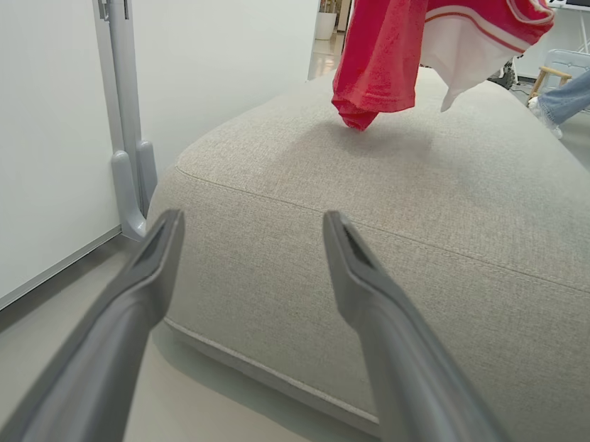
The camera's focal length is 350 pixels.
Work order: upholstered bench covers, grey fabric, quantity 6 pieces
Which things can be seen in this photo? A padded grey seat, a red and white cloth, white panels, two gripper fingers and part of a person's leg.
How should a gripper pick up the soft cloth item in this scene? Pinch a fold of the fabric gently and lift it slowly so it doesn't snag.
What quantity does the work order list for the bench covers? 6 pieces
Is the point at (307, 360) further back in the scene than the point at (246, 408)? No
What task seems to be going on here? Probably handling a piece of clothing
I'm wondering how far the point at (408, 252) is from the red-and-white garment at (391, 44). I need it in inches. 8.1 inches
